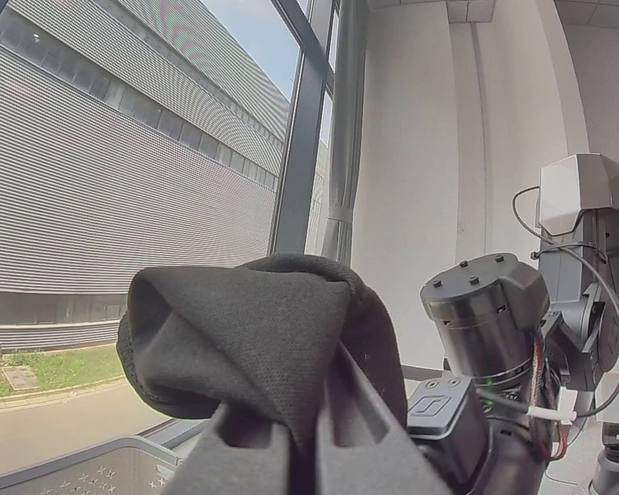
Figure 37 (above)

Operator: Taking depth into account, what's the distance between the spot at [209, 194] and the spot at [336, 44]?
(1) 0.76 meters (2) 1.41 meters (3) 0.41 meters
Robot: 2
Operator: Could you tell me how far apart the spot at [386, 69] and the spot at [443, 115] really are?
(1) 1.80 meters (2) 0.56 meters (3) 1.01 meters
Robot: 2
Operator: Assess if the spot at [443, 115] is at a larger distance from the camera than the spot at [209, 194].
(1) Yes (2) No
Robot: 1
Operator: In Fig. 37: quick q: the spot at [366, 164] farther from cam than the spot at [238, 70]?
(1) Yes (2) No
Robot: 1
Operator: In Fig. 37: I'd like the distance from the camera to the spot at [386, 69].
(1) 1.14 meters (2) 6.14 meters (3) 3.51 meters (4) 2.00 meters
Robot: 4
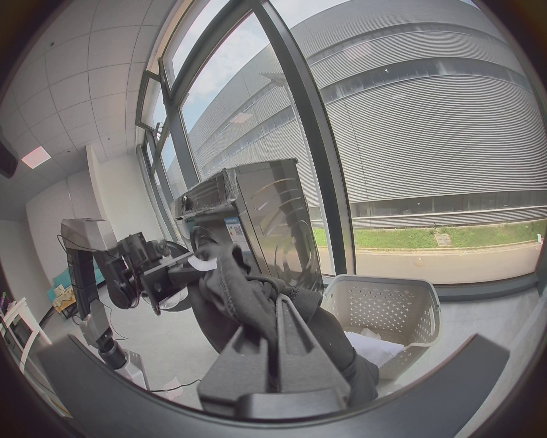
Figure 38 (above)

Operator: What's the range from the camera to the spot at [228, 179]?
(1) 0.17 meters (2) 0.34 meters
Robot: 2
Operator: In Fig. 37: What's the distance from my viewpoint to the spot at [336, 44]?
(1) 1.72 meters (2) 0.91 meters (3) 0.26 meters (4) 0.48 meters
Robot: 1
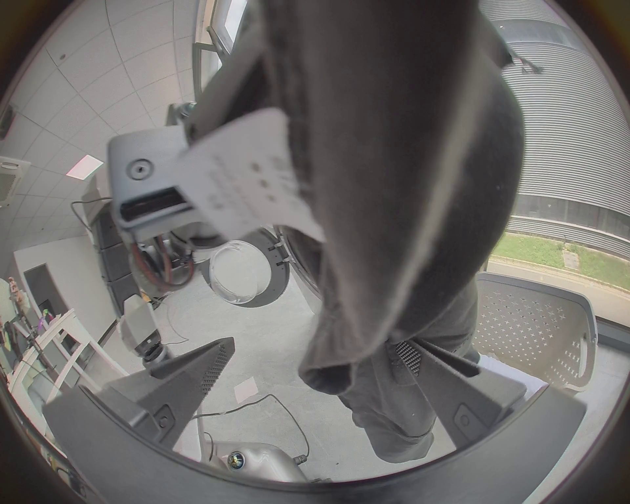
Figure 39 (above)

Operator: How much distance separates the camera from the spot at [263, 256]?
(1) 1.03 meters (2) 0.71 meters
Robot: 2
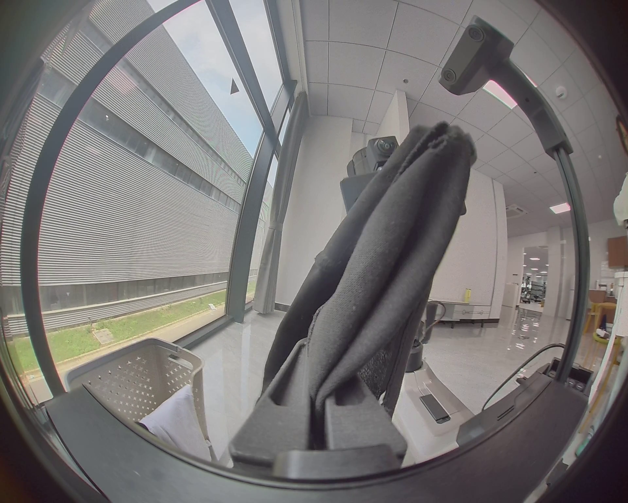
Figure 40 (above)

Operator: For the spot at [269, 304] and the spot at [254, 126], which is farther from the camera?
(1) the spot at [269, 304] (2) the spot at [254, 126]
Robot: 1
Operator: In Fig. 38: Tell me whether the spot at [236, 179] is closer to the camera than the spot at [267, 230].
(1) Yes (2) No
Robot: 1
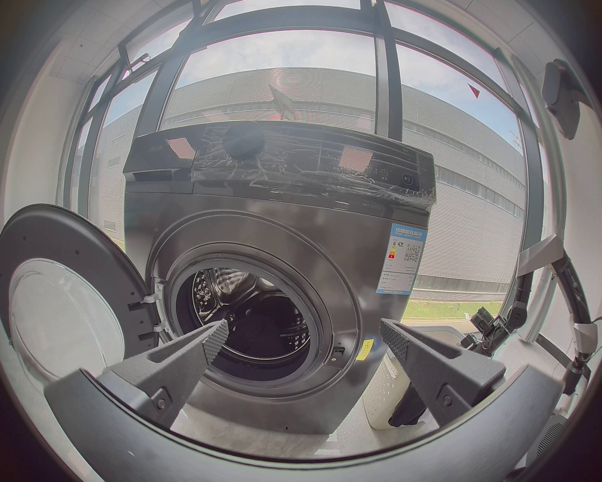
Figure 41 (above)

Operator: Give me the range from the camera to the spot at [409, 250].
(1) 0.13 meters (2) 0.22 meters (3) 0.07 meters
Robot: 2
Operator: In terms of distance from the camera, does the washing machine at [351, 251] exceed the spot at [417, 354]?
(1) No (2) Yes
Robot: 2
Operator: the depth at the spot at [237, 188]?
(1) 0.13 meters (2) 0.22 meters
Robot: 2
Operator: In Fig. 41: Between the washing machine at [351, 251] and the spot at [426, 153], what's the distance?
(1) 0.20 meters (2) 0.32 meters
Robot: 1
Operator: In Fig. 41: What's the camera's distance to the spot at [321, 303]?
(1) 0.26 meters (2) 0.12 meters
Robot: 1
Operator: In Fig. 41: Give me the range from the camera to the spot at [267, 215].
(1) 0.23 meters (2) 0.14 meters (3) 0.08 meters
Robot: 1
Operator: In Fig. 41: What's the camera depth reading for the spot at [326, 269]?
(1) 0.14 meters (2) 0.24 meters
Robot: 2
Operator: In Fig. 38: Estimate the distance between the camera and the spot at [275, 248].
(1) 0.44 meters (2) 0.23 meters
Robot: 1
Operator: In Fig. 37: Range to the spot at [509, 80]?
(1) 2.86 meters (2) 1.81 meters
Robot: 2
